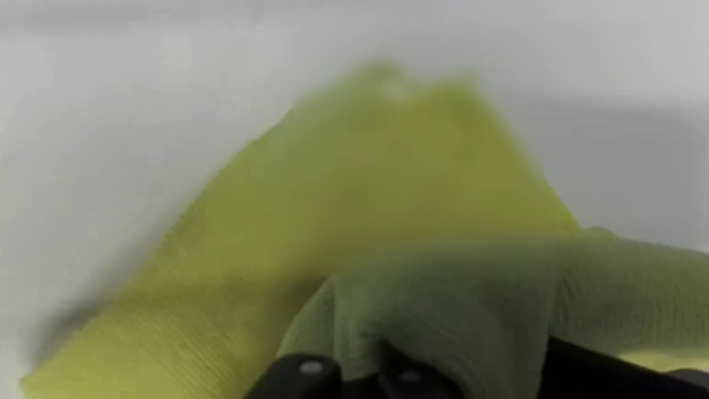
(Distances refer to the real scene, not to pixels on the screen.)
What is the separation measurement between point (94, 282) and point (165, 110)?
0.06m

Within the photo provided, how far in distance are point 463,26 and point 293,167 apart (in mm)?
80

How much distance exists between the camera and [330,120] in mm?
235

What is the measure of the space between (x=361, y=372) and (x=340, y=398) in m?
0.02

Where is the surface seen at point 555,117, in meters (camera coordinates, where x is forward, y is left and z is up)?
(0.250, -0.075, 0.031)

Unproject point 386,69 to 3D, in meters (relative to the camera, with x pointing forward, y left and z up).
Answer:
(0.240, -0.011, 0.045)

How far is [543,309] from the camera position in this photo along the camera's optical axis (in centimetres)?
14.7

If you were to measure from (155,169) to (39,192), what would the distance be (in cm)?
3.5

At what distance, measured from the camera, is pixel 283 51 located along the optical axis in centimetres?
23.2

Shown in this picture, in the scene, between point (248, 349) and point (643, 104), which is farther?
point (643, 104)

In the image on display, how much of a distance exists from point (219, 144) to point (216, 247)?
0.112ft

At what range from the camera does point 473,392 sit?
11.8 centimetres

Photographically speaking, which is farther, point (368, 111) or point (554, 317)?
point (368, 111)

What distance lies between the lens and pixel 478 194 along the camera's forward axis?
242 millimetres

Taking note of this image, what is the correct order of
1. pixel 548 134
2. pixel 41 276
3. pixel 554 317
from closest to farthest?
1. pixel 554 317
2. pixel 41 276
3. pixel 548 134

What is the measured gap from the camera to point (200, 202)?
227 millimetres

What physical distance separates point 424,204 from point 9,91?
0.14m

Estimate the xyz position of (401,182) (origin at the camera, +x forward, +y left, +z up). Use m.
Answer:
(0.237, -0.017, 0.006)

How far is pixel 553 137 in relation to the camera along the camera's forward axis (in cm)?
25.0

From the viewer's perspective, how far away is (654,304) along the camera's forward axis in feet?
0.53

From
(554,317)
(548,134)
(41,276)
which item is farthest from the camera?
(548,134)

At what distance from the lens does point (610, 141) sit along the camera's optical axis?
10.02 inches

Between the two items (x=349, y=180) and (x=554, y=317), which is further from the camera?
(x=349, y=180)
